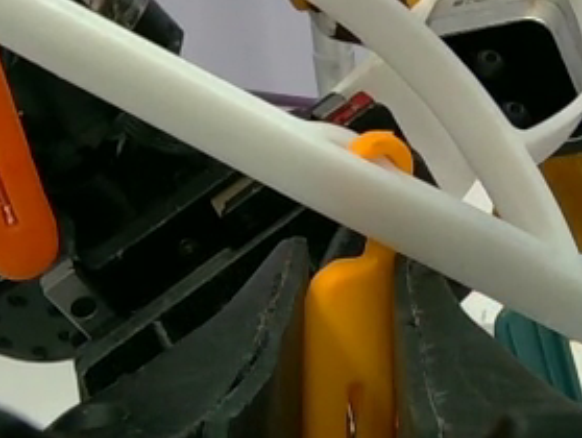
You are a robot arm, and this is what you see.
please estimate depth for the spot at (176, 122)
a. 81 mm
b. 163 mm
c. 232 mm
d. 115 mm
d
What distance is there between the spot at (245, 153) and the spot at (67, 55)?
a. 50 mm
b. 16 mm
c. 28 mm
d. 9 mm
c
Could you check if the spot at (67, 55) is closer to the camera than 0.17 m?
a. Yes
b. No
a
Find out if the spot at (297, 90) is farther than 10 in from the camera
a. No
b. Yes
b
